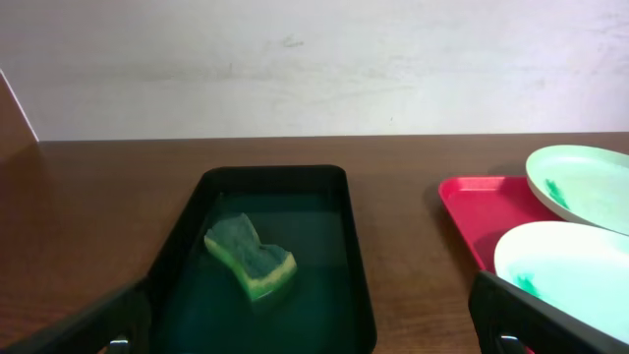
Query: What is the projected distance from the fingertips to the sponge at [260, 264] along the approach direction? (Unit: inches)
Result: I'd say 6.5 in.
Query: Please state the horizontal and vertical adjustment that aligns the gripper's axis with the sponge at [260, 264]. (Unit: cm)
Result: Move 5.1 cm to the left and 13.5 cm down.
